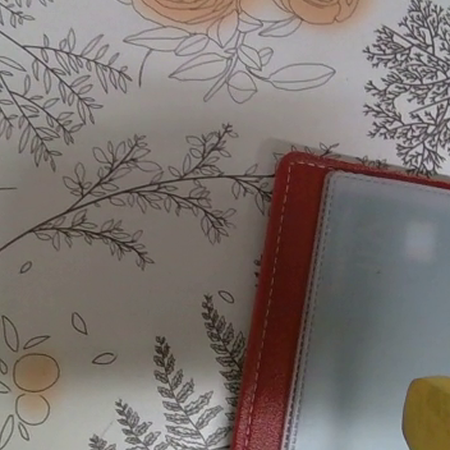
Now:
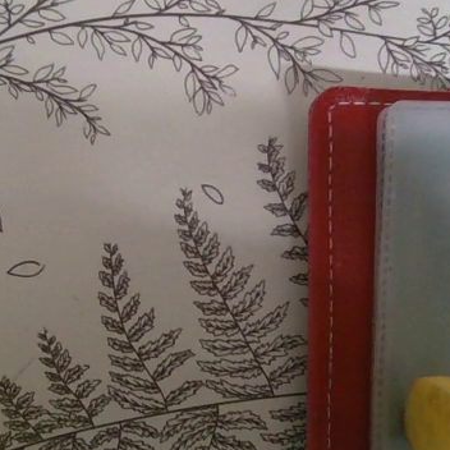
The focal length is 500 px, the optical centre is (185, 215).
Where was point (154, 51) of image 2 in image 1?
[179, 204]
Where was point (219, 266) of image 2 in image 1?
[235, 345]
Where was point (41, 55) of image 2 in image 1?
[105, 214]
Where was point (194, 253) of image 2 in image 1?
[217, 338]
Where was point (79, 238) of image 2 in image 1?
[139, 334]
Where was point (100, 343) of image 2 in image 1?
[158, 405]
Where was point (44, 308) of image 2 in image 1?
[118, 385]
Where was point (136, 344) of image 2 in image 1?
[182, 404]
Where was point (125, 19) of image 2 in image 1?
[158, 185]
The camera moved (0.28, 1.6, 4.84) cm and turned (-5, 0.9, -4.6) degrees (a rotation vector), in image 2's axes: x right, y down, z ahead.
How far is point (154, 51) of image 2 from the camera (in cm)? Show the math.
Same point in image 1: (179, 204)
Lens distortion: small
Without the rotation = (179, 204) rotated by (5, -0.9, 4.6) degrees = (174, 159)
Disparity in y = 159 - 51 = 108 px
Pixels from centre = 159 - 215 = -56 px
Depth = (focal length * move down - pixels from centre * move ahead) / disparity = (500 * 1.6 - (-56) * 4.84) / 108 = (800 - (-271.04)) / 108 = 1071.04 / 108 = 9.9 cm
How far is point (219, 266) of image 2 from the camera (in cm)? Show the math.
Same point in image 1: (235, 345)
Lens distortion: small
Without the rotation = (235, 345) rotated by (5, -0.9, 4.6) degrees = (218, 302)
Disparity in y = 302 - 266 = 36 px
Pixels from centre = 302 - 215 = 87 px
Depth = (focal length * move down - pixels from centre * move ahead) / disparity = (500 * 1.6 - 87 * 4.84) / 36 = (800 - 421.08) / 36 = 378.92 / 36 = 10.5 cm
